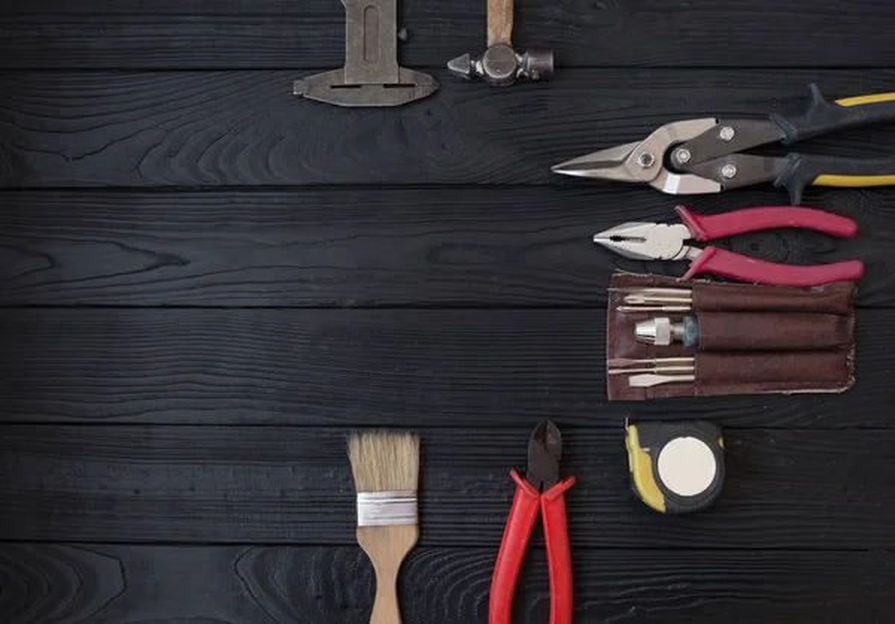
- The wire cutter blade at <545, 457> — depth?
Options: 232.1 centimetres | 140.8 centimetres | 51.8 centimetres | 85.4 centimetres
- 85.4 centimetres
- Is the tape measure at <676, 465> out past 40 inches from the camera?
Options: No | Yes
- No
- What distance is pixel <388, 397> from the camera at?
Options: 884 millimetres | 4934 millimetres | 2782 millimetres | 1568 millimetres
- 884 millimetres
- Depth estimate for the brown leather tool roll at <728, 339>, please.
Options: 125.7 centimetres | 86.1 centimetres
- 86.1 centimetres
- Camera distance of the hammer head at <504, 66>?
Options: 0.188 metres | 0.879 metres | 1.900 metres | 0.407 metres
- 0.879 metres
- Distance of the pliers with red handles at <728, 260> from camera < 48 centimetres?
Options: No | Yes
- No
